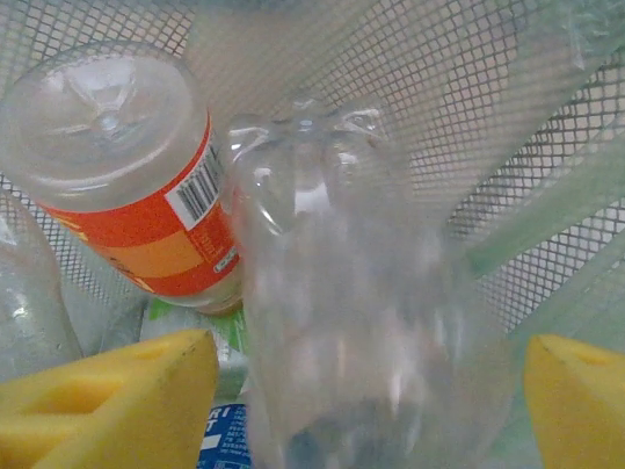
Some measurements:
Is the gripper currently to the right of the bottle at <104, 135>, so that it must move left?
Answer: yep
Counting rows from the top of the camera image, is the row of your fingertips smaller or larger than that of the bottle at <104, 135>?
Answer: larger
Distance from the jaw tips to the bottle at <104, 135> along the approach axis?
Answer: around 52 millimeters
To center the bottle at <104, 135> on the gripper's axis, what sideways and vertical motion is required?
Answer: 75 millimeters to the left, 29 millimeters up
